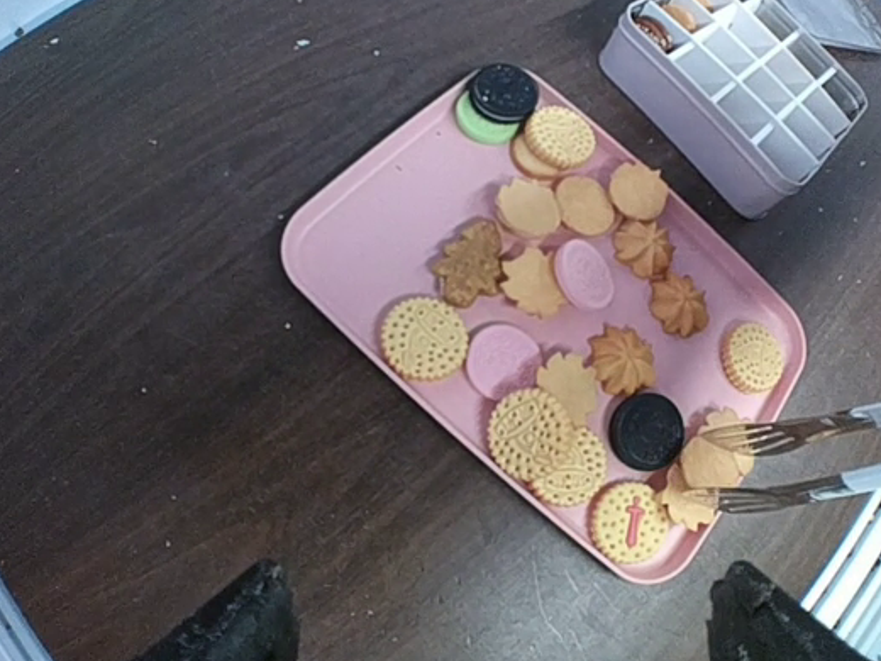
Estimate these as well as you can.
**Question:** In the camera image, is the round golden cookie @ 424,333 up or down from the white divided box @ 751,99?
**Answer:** Down.

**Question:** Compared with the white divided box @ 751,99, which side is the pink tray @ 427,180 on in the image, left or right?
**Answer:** Left.

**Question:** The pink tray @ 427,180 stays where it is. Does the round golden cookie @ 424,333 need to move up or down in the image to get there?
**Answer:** Up.

